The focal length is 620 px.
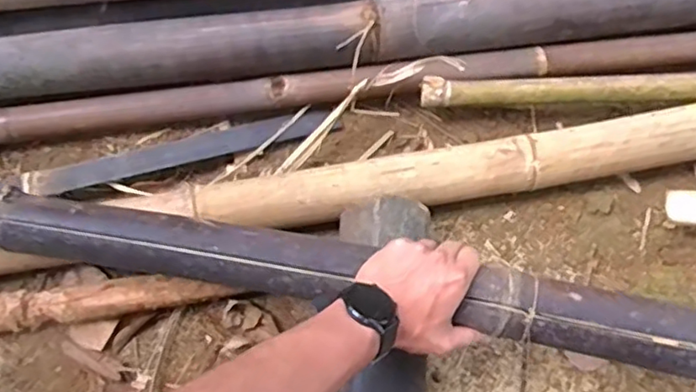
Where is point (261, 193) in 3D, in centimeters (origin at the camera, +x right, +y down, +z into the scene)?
(-9.9, -0.3, 70.0)

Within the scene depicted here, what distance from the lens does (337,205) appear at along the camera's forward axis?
70.5 cm

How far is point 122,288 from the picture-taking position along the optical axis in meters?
0.683

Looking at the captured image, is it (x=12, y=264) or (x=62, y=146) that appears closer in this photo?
(x=12, y=264)

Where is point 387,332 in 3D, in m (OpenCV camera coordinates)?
(0.031, 0.109, 0.501)

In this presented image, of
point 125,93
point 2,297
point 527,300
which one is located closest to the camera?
point 527,300

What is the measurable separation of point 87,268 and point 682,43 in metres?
0.779

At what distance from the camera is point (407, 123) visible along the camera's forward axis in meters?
0.813

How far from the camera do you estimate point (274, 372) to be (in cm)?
41.4

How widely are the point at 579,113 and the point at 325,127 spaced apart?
1.089ft

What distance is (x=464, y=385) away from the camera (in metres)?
0.684

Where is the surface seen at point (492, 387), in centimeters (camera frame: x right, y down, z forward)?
(15.6, 20.7, 68.5)

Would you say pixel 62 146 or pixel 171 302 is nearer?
pixel 171 302

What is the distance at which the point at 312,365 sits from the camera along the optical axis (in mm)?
437

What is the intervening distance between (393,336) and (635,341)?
0.211m

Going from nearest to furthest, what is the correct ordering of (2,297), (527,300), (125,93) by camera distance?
1. (527,300)
2. (2,297)
3. (125,93)

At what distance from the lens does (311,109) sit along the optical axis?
0.793 m

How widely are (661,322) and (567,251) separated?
0.201 m

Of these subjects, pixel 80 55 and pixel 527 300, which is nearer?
pixel 527 300

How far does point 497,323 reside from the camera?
560 mm

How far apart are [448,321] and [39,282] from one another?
0.485m

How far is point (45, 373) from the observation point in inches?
27.02

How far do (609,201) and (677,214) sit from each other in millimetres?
80
